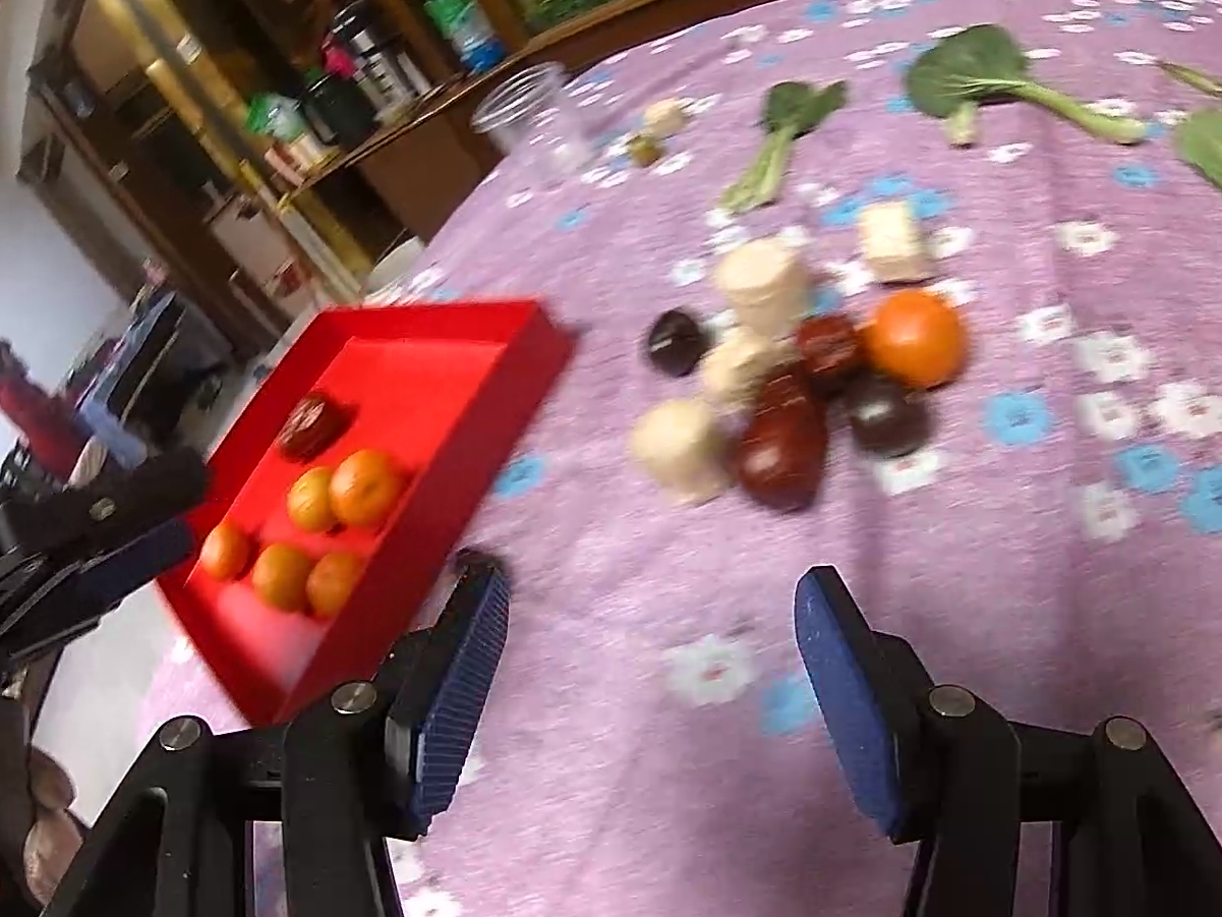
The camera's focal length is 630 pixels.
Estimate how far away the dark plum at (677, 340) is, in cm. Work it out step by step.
Real size ≈ 2.8 cm
Edge pixels: (656, 371), (696, 314)
Size in pixels = √((696 − 656)² + (371 − 314)²) = 70 px
Depth = focal length × real size / size in pixels = 630 × 2.8 / 70 = 25.2 cm
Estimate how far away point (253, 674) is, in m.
0.253
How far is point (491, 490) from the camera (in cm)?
27.1
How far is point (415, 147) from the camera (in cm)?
147.4
